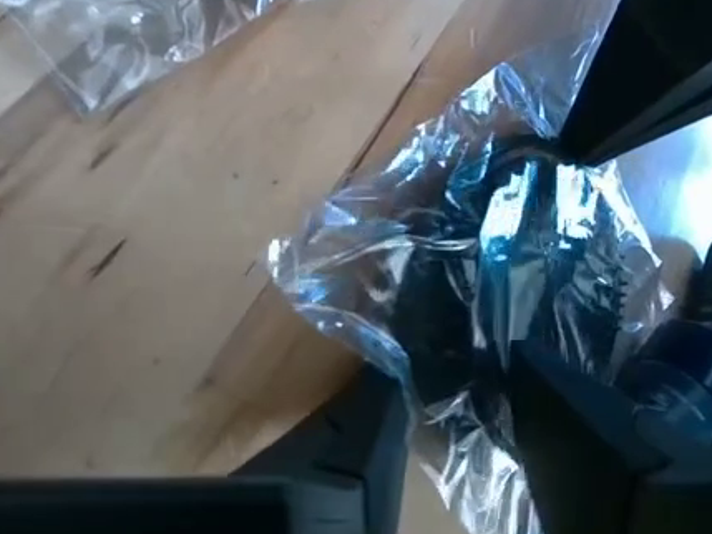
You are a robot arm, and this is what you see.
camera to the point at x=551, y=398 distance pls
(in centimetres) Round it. 8 centimetres
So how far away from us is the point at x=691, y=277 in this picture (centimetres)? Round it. 19 centimetres
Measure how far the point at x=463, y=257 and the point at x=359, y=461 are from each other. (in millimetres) 66 millimetres
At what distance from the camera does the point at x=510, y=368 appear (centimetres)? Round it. 10 centimetres
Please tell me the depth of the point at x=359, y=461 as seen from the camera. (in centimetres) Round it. 6 centimetres
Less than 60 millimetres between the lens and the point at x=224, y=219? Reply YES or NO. NO
